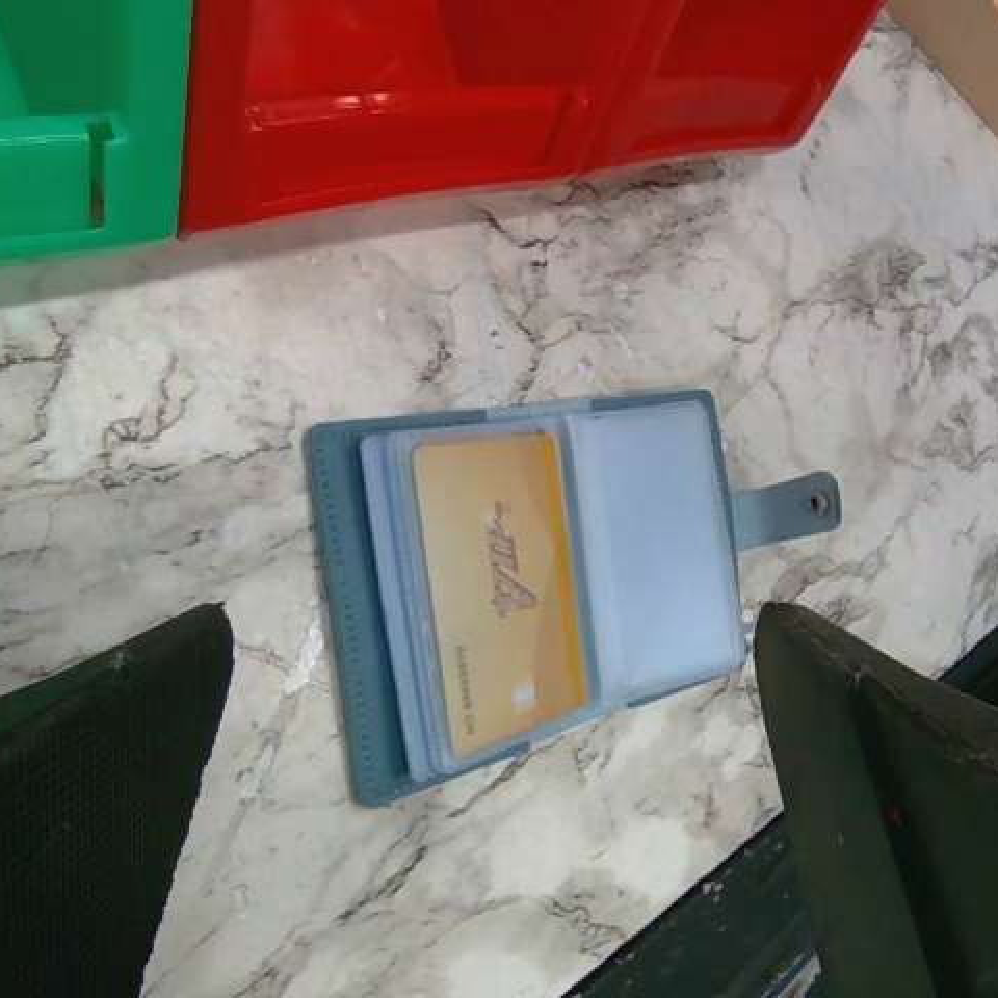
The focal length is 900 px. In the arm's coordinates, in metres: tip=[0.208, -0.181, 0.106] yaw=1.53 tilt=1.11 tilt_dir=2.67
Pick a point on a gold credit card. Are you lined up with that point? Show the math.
Gold credit card: at (487, 479)
Spot straight below the gripper: (249, 607)
Gap right in the image ≈ 0.065 m
Gap up in the image ≈ 0.037 m
Image right, in the arm's axes = (cos(yaw), sin(yaw)) = (cos(1.53), sin(1.53)) = (0.041, 0.999)
Image up, in the arm's axes = (-sin(yaw), cos(yaw)) = (-0.999, 0.041)
Move = gap right * image right + gap up * image up = 0.065 * (0.041, 0.999) + 0.037 * (-0.999, 0.041) = (-0.034, 0.066) m
Target = tip + move = (0.208, -0.181) + (-0.034, 0.066) = (0.174, -0.115) m
Length of the move = sqrt((-0.034)^2 + 0.066^2) = 0.074 m
Lined up (within 0.02 m)? 0.074 >= 0.02, so no
